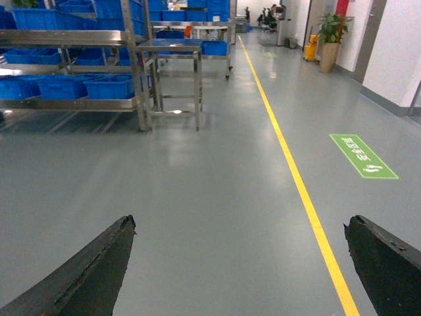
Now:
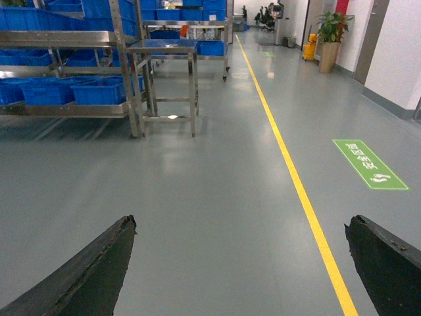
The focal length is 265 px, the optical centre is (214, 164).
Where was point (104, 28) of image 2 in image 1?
[115, 28]
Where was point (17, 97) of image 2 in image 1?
[34, 92]
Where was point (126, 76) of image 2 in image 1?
[135, 73]
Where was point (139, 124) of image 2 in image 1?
[147, 118]
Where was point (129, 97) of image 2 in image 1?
[137, 93]
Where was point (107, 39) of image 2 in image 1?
[119, 38]
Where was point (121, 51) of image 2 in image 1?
[131, 49]
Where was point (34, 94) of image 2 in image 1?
[49, 89]
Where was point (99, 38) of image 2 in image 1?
[111, 37]
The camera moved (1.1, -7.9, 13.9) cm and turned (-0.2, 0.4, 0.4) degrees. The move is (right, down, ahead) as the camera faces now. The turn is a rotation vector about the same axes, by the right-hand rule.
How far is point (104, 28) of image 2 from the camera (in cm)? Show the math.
In image 1: (115, 28)
Lens distortion: small
Corrected for the turn = (115, 28) rotated by (0.2, -0.4, -0.4) degrees = (112, 27)
Shift in x = 112 − 104 = 8 px, too small to triangulate
Depth by eye ≈ 229.1 cm
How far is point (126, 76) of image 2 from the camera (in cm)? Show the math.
In image 1: (135, 73)
Lens distortion: small
Corrected for the turn = (135, 73) rotated by (0.2, -0.4, -0.4) degrees = (132, 72)
Shift in x = 132 − 126 = 6 px, too small to triangulate
Depth by eye ≈ 213.7 cm
